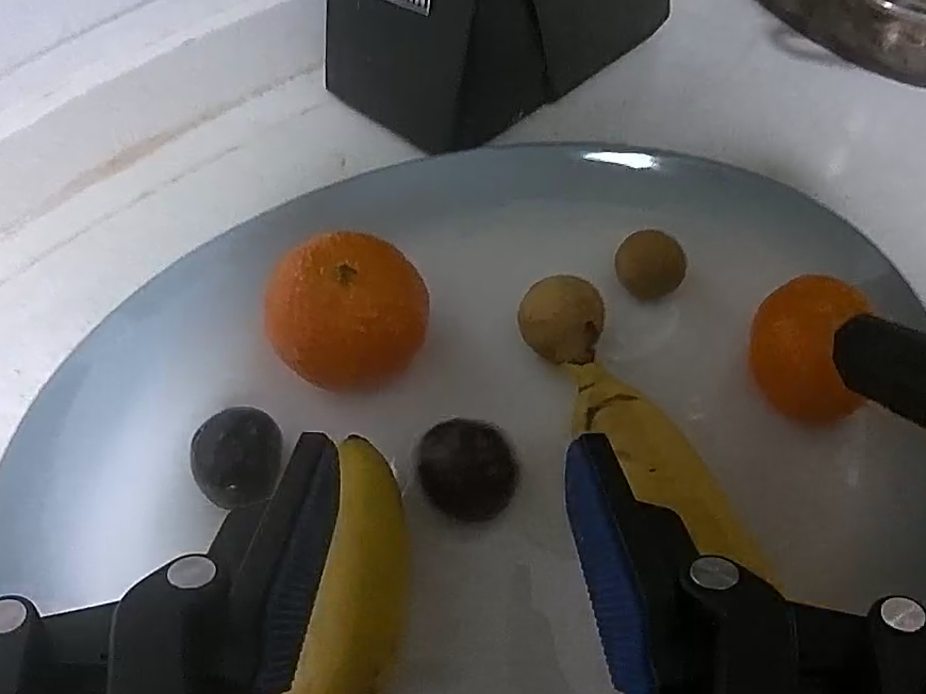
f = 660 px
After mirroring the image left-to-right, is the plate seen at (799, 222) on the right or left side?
left
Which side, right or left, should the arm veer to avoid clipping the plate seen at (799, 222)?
left
